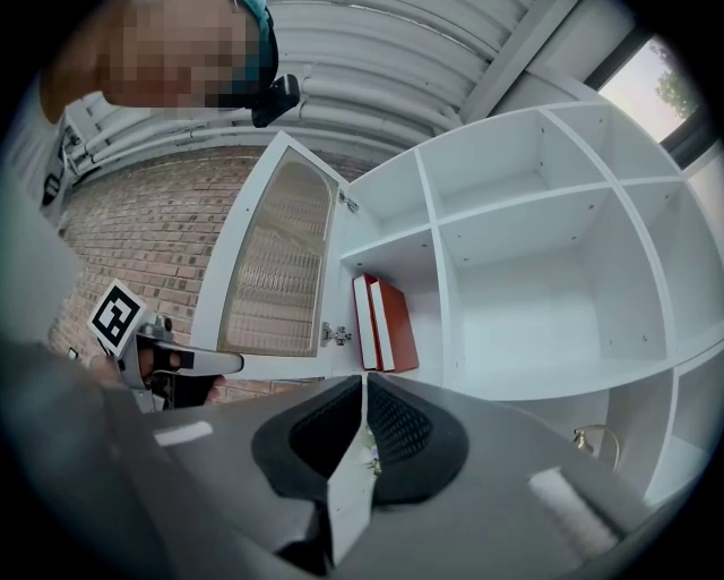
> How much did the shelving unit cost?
Can't tell from the photo.
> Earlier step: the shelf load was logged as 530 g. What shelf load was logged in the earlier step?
The logged shelf load was 530 g.
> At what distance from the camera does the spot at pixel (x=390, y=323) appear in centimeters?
44.1 centimeters
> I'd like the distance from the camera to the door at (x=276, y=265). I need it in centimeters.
34.6 centimeters
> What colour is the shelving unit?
The shelving unit is white.
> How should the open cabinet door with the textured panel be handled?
Gently, by its frame, without pressing the panel.
